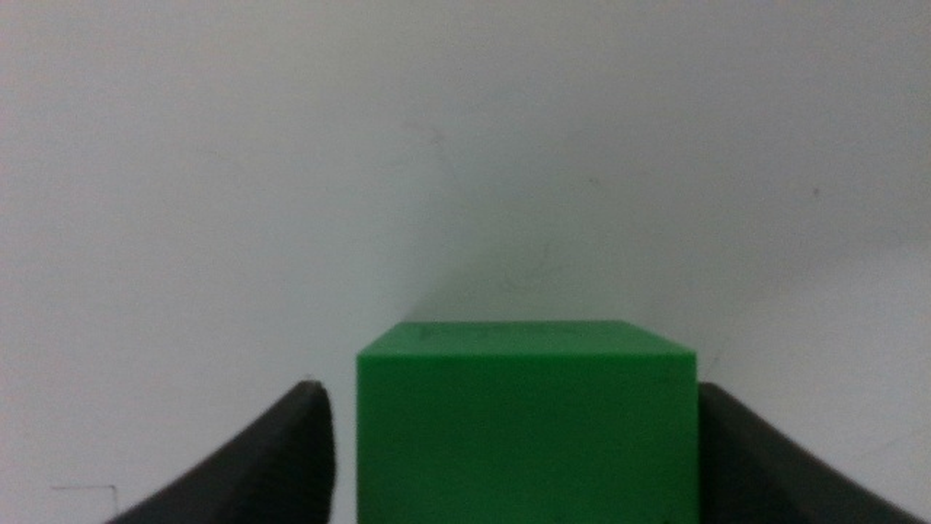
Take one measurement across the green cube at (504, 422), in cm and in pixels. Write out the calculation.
Actual size ≈ 4.7 cm
Endpoints: (358, 422), (697, 422)
Size in the image = 697 − 358 = 339 px
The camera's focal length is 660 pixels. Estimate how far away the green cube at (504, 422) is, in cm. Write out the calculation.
Distance from the camera = focal length × actual size / size in the image = 660 × 4.7 / 339 = 9.2 cm
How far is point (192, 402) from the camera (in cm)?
14.5
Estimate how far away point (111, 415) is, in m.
0.14
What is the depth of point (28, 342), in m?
0.15
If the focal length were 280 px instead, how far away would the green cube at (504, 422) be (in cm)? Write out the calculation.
Distance from the camera = focal length × actual size / size in the image = 280 × 4.7 / 339 = 3.9 cm
